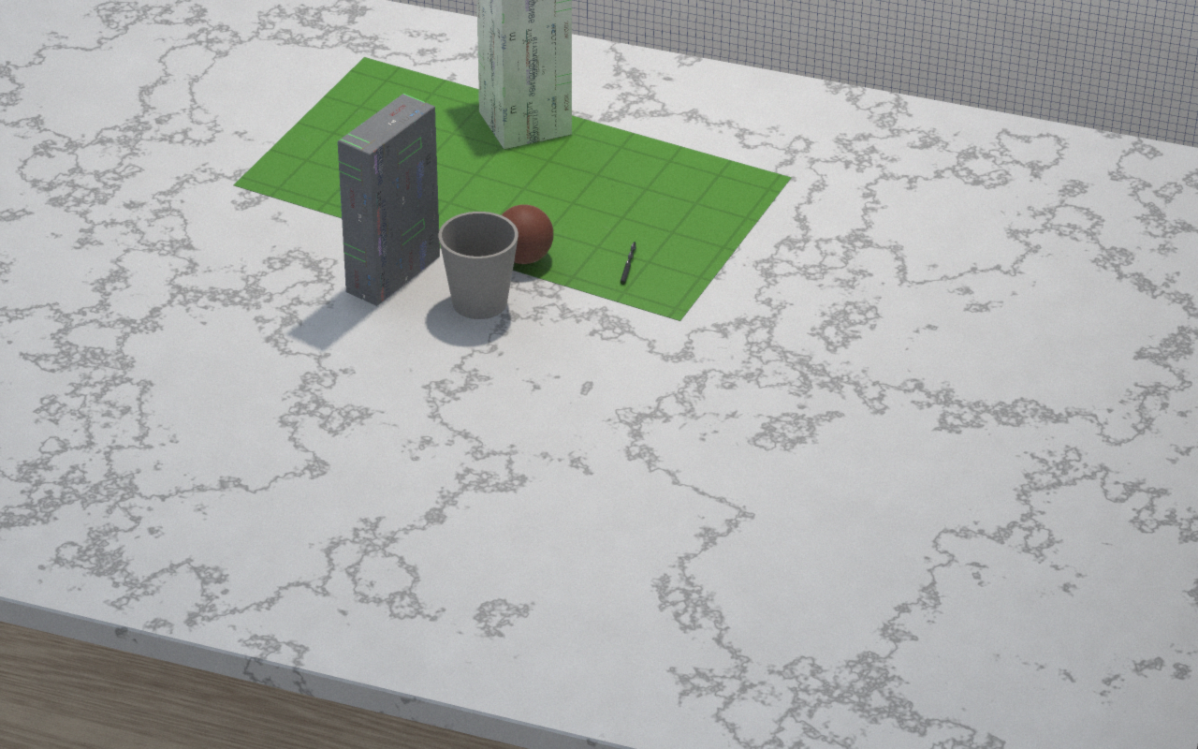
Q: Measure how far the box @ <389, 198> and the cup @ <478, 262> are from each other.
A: About 0.3 ft.
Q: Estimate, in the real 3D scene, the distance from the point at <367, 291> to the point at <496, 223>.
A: About 0.5 ft.
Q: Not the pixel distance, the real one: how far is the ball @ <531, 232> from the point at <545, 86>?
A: About 0.7 ft.
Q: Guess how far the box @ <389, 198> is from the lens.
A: About 9.3 ft.
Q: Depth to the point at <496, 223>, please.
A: About 9.4 ft.
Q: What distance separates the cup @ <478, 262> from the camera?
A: About 9.2 ft.
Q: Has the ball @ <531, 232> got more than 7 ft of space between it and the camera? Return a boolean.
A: True
